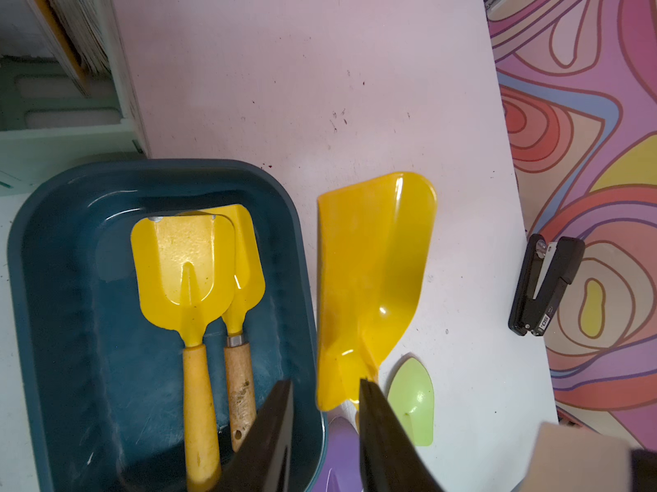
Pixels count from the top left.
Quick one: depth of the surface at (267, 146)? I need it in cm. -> 27.0 centimetres
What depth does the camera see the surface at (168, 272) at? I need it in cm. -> 20.6 centimetres
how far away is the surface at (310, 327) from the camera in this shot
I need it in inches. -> 8.9 inches
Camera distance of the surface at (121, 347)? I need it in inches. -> 8.3 inches
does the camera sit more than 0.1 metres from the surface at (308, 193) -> yep
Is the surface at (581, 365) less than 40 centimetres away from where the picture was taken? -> nope
